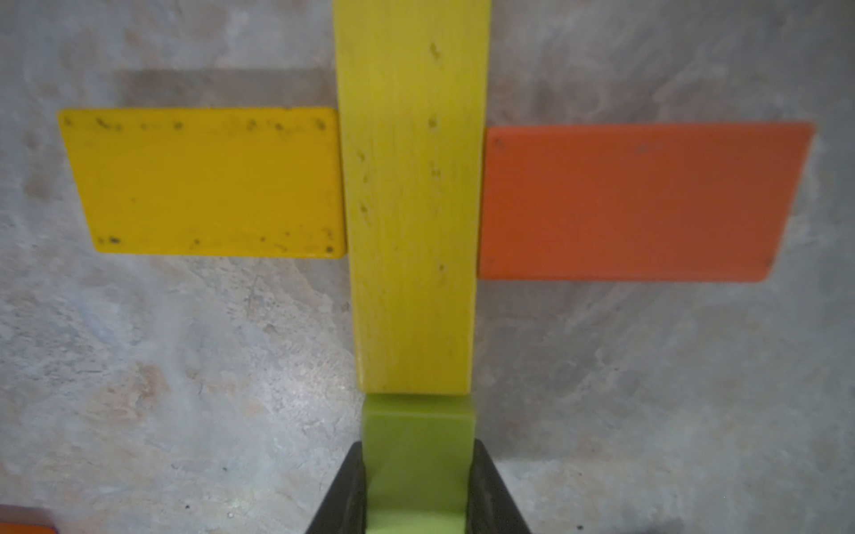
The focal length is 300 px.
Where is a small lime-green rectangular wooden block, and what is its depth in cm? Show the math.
Location: (418, 418)
Edges: (364, 464), (470, 464)
Apparent span = 470 - 364 = 106 px
Actual span ≈ 2.8 cm
Depth = focal length * actual span / apparent span = 300 * 2.8 / 106 = 7.9 cm
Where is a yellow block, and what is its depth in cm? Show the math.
Location: (204, 183)
Edges: (76, 183), (341, 182)
Apparent span = sqrt((341 - 76)^2 + (183 - 182)^2) = 265 px
Actual span ≈ 6.1 cm
Depth = focal length * actual span / apparent span = 300 * 6.1 / 265 = 6.9 cm
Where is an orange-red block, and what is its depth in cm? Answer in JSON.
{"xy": [639, 201], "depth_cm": 6.1}
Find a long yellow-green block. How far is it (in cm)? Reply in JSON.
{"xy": [412, 198], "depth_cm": 6.3}
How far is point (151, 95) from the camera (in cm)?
7.5
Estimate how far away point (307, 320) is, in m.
0.089
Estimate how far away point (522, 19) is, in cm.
6.6
